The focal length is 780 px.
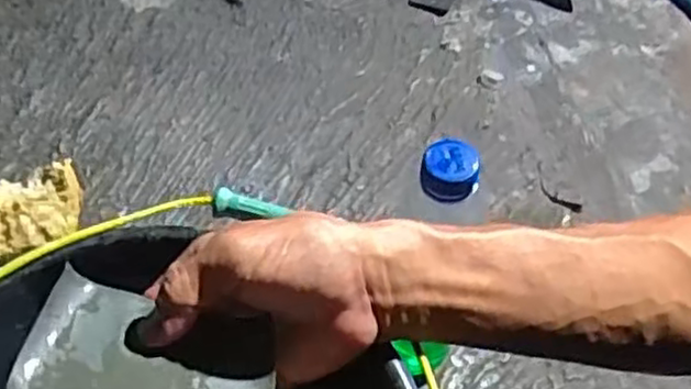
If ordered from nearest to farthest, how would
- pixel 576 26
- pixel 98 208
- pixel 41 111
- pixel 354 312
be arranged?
pixel 354 312
pixel 98 208
pixel 41 111
pixel 576 26

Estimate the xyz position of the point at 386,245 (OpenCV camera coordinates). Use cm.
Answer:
(1.9, 2.4, 36.9)

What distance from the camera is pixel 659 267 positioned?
1.340ft

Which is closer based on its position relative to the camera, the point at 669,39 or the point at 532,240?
the point at 532,240

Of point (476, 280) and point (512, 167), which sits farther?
point (512, 167)

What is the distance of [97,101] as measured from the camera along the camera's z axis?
770mm

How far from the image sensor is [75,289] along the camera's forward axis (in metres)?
0.361

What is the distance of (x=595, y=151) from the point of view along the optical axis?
0.747m

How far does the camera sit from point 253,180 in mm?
713

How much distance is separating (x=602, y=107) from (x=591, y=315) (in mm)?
434

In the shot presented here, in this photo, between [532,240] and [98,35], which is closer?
[532,240]

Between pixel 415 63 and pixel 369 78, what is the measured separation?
0.183ft

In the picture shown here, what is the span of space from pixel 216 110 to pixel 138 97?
0.082 m

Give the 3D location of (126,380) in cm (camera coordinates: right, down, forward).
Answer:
(-9.7, 8.3, 34.0)

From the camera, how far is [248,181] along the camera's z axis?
28.03 inches

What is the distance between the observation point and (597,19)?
0.866 metres

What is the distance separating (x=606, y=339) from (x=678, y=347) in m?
0.043

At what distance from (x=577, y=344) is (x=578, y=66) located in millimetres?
479

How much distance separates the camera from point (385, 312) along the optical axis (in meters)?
0.371

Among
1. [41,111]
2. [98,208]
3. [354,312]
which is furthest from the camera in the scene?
[41,111]

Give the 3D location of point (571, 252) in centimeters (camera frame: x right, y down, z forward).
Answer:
(11.6, 3.0, 40.4)

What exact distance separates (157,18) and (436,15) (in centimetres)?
30.9

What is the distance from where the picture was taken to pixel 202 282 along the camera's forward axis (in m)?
0.346
